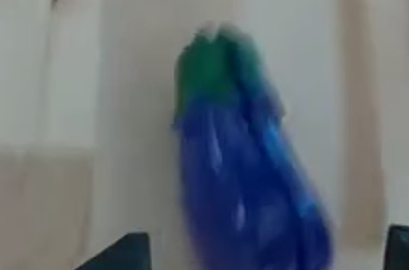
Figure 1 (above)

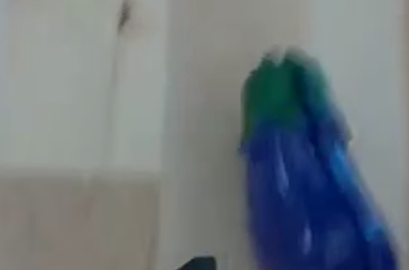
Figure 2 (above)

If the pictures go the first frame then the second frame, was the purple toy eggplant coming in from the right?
no
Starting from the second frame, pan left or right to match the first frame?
right
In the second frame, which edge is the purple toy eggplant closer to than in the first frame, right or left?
right
